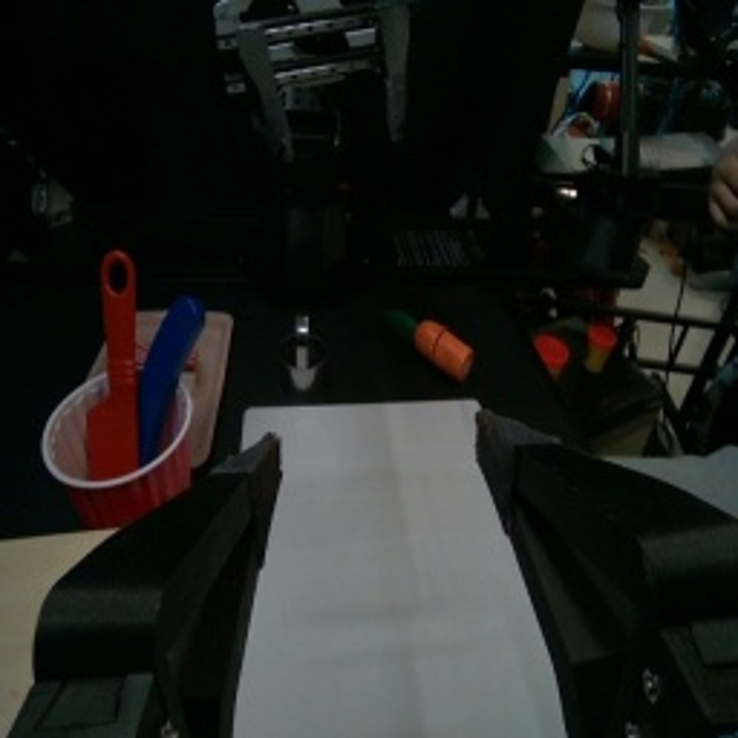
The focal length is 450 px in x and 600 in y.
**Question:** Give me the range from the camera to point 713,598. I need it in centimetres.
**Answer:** It's roughly 7.2cm from the lens.

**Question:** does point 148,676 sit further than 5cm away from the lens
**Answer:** yes

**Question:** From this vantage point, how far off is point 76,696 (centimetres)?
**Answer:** It's 6.8cm away.

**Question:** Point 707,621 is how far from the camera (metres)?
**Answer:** I'd say 0.072m.

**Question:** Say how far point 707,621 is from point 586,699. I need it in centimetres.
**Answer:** I get 3.6cm.

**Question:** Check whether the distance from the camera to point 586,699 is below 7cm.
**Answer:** no

